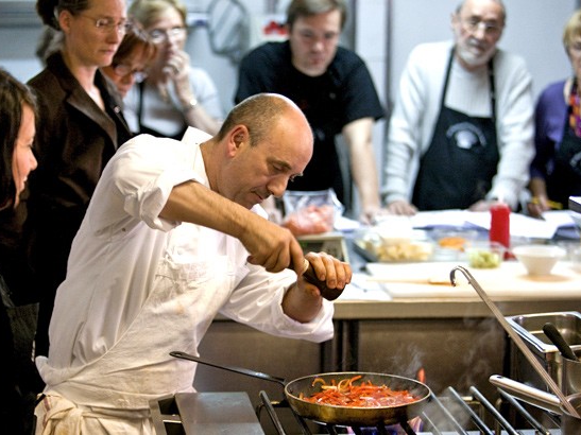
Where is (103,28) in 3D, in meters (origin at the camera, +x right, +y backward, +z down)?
(-0.67, -3.69, -0.68)

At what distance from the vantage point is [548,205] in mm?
5149

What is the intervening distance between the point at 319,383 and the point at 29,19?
4.76 metres

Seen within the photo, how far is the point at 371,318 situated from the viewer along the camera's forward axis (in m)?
3.62

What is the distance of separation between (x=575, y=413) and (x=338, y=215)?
9.16ft

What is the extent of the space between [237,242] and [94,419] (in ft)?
1.92

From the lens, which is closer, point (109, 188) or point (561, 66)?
point (109, 188)

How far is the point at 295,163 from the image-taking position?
249 cm

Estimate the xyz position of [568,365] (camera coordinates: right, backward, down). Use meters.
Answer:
(0.60, -2.24, 0.32)

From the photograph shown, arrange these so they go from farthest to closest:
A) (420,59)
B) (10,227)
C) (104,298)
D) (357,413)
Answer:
(420,59) > (10,227) > (104,298) > (357,413)

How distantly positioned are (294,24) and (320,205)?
54.3 inches

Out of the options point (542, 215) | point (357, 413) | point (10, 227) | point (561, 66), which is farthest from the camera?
point (561, 66)

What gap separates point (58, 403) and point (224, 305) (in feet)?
1.65

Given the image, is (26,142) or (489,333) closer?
(26,142)

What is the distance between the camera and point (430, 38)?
6.79 meters

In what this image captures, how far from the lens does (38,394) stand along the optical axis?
283cm

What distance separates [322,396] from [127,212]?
0.59 meters

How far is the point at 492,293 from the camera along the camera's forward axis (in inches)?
143

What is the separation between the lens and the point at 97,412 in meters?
2.62

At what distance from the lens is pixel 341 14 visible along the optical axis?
5.28 metres

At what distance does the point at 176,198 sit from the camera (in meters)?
2.12

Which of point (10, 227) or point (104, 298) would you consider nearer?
point (104, 298)

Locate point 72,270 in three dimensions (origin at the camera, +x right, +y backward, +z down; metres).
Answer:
(-0.55, -2.61, 0.13)
